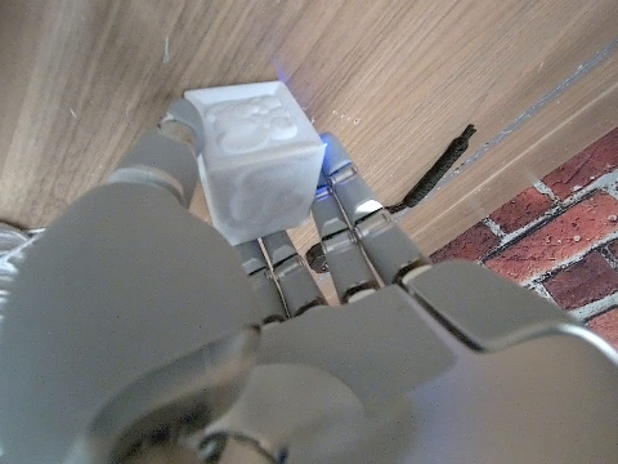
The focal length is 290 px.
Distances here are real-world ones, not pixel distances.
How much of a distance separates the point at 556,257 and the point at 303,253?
440 mm

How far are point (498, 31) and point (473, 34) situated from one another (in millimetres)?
24

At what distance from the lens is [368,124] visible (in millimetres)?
213

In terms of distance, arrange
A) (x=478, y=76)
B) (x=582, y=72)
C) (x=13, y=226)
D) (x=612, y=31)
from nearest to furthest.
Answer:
(x=13, y=226), (x=478, y=76), (x=612, y=31), (x=582, y=72)

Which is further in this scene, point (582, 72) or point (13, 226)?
point (582, 72)

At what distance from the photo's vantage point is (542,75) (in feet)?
0.882

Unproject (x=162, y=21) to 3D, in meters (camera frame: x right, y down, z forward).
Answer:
(-0.058, -0.076, 0.111)

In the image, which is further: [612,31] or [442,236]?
[442,236]

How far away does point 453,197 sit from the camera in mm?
407

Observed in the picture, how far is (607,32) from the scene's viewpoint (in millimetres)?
263

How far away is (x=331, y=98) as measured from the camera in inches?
7.05

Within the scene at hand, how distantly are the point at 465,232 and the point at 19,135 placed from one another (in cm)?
62.3

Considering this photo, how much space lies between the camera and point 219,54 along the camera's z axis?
129 millimetres

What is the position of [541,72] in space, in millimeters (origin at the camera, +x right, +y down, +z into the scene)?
(194, -123, 264)

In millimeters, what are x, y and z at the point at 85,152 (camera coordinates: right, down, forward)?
(-109, -35, 132)

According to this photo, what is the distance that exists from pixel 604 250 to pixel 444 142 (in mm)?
386

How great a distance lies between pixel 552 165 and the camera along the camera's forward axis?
496 mm

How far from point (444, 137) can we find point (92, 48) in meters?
0.267

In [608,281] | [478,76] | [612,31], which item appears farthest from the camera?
[608,281]

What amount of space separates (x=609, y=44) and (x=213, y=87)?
1.148 feet

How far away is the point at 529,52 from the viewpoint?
0.235 m

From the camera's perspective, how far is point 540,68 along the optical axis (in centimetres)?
26.0

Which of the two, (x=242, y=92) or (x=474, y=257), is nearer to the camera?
(x=242, y=92)
